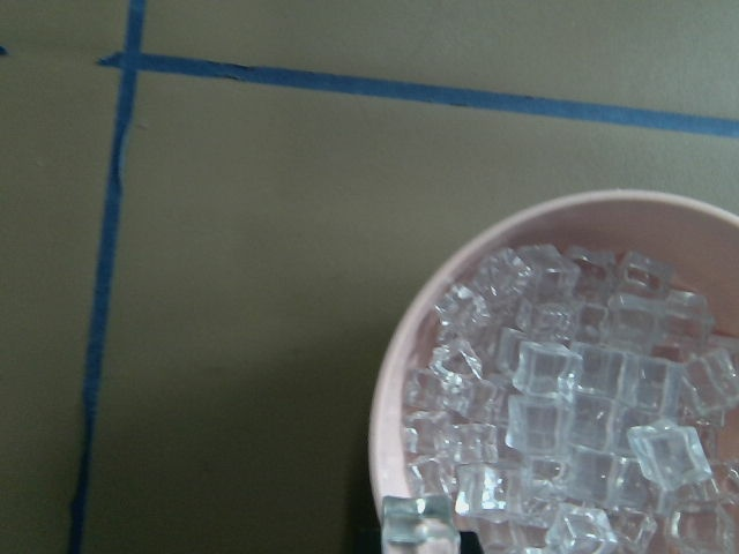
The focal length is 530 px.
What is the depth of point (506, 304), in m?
0.257
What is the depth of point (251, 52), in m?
0.313
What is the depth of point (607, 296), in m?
0.260
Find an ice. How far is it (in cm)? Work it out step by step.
Location: (417, 524)
Opposite edges: (382, 524), (453, 524)
Apparent size = 453 - 382 = 71 px
True size ≈ 1.9 cm
Depth = focal length * true size / apparent size = 530 * 1.9 / 71 = 14.2 cm
